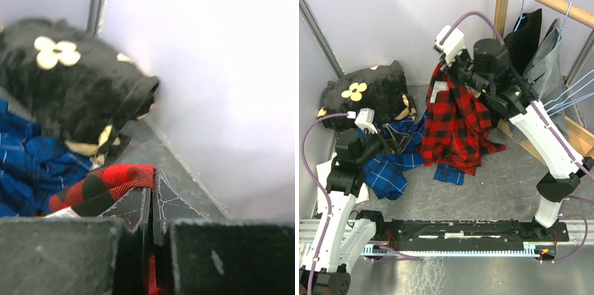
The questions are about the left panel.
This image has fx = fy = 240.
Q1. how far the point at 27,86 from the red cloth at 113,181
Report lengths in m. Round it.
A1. 0.48 metres.

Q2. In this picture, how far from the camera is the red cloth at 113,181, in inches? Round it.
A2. 6 inches.

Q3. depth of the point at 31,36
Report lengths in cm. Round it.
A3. 56 centimetres.

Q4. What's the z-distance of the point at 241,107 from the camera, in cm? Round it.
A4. 51 centimetres.

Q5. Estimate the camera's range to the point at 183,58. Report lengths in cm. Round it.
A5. 57 centimetres.

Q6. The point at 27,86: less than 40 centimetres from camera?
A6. No.

